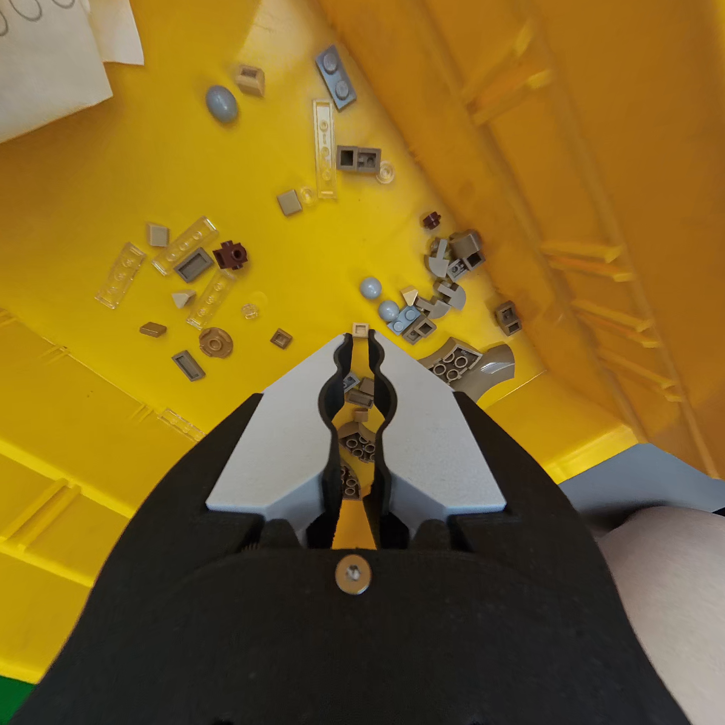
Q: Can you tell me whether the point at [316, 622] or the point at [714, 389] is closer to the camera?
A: The point at [316, 622].
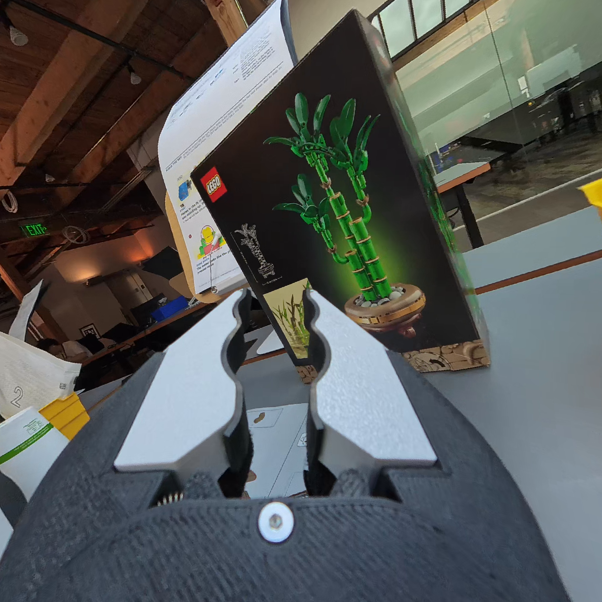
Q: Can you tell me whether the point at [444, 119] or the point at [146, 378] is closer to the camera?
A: The point at [146, 378].
